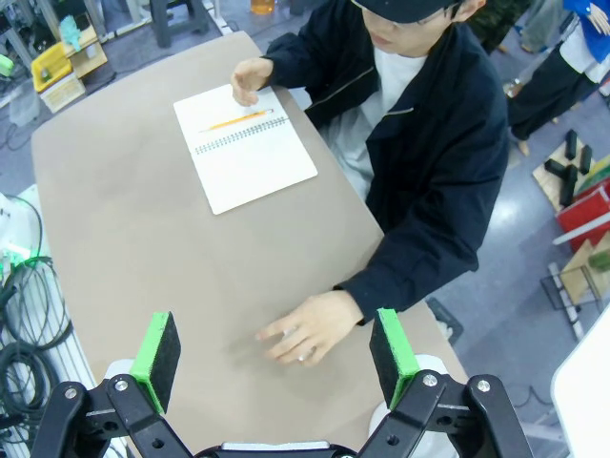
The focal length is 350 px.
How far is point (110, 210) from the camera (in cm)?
59.9
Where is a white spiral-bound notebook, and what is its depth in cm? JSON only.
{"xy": [249, 155], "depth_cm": 65.3}
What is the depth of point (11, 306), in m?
0.636
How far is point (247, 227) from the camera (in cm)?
61.3
